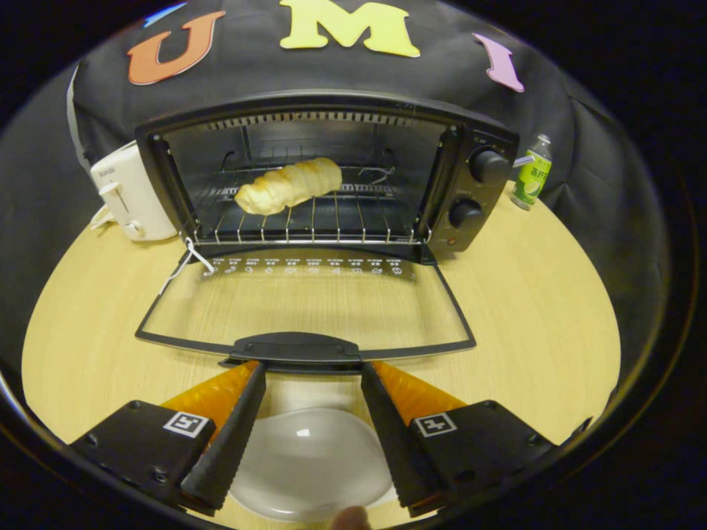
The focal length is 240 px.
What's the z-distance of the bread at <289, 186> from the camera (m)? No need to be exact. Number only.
0.20
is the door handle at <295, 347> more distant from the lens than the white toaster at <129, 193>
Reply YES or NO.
NO.
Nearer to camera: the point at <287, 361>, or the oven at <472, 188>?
point at <287, 361>
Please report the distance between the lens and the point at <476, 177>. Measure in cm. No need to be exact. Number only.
18
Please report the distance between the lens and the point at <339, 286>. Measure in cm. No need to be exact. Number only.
23
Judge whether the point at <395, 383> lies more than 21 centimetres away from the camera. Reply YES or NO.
NO.
